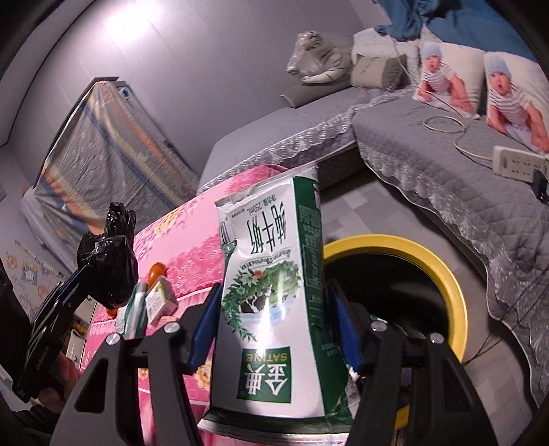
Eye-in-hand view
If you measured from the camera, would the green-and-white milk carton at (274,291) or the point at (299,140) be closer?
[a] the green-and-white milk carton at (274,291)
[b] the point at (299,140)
a
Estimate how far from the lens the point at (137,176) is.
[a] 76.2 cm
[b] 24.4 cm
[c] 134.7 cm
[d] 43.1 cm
c
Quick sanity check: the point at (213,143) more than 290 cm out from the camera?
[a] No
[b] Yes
a
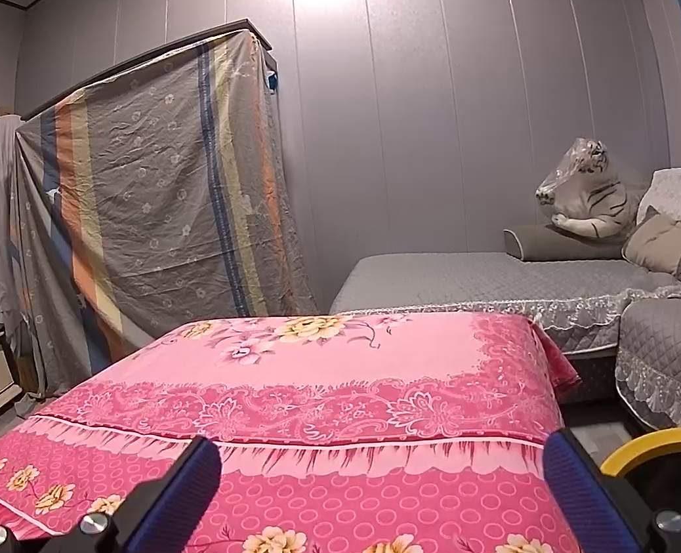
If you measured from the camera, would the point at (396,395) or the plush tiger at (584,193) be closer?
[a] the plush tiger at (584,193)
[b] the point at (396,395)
b
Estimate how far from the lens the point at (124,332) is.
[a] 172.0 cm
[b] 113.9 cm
a
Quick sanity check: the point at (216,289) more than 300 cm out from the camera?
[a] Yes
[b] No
b
